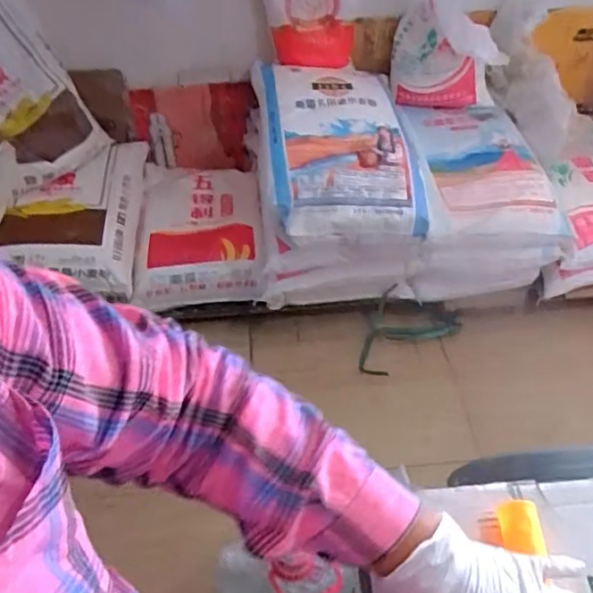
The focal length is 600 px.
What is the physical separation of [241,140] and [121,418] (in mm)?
1818

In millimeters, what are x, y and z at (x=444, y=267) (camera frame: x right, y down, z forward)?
(415, -81, 1671)

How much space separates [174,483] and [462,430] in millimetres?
1261

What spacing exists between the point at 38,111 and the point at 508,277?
1.47 meters

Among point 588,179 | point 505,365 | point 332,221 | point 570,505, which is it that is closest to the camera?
point 570,505

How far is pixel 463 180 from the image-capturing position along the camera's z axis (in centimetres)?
167.2

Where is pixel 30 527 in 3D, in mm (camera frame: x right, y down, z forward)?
(-107, 93, 239)

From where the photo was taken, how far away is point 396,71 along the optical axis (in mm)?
1882

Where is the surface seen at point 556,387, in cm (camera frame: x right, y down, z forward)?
(69.7, 24.3, 159.4)

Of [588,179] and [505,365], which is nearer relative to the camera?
[505,365]

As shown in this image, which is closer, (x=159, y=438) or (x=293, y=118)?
(x=159, y=438)

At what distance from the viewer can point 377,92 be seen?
5.790 feet

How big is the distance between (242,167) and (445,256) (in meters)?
0.82

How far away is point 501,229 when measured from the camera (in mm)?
1566

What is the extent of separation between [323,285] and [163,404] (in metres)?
1.33

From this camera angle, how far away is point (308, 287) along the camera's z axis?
5.501ft

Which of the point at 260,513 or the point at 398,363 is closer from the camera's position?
the point at 260,513

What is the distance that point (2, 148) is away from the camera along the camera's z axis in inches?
69.40

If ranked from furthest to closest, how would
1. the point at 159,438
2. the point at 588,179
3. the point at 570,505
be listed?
the point at 588,179, the point at 570,505, the point at 159,438

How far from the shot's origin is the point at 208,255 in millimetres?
1784

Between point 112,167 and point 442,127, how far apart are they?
1.06 m

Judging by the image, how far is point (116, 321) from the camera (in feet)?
1.14

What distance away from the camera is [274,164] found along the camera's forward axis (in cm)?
159.0
